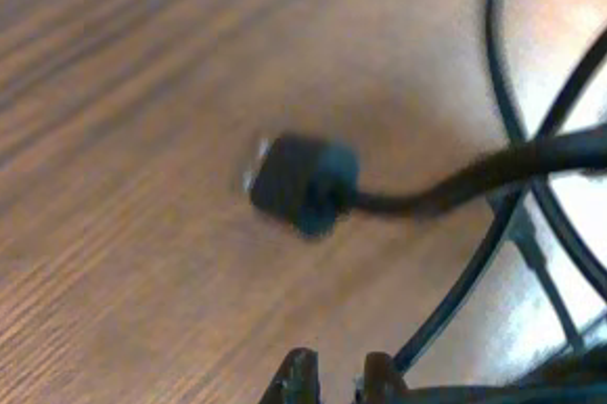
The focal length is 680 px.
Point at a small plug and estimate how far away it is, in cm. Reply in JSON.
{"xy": [302, 181], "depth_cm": 20.7}
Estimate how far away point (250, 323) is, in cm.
19.3
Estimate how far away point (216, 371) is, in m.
0.187
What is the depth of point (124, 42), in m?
0.192
